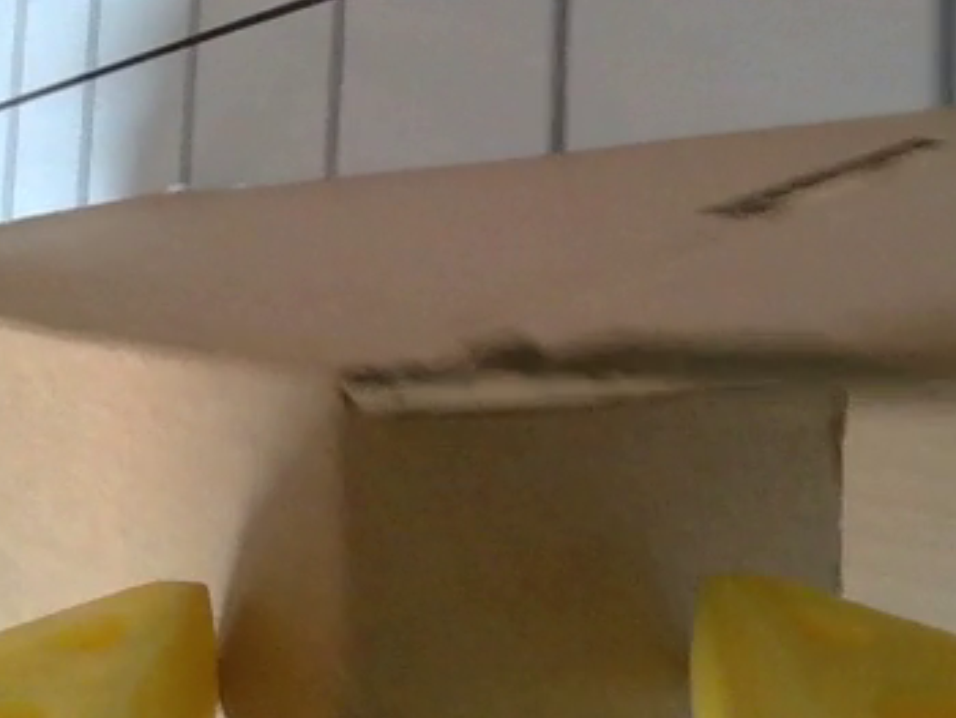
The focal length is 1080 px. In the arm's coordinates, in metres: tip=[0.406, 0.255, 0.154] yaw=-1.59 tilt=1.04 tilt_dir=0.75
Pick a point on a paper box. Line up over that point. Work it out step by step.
Paper box: at (452, 424)
Where the gripper would land: (454, 635)
Error right in the image: about 0.012 m
Error up in the image: about 0.017 m
Image right, in the arm's axes = (cos(yaw), sin(yaw)) = (cos(-1.59), sin(-1.59)) = (-0.019, -1.000)
Image up, in the arm's axes = (-sin(yaw), cos(yaw)) = (1.000, -0.019)
Move = error right * image right + error up * image up = 0.012 * (-0.019, -1.000) + 0.017 * (1.000, -0.019) = (0.017, -0.012) m
Goal = tip + move = (0.406, 0.255) + (0.017, -0.012) = (0.423, 0.243) m
Distance to move = sqrt(0.017^2 + (-0.012)^2) = 0.021 m
Lined up before moving (within 0.02 m)? 0.021 >= 0.02, so no
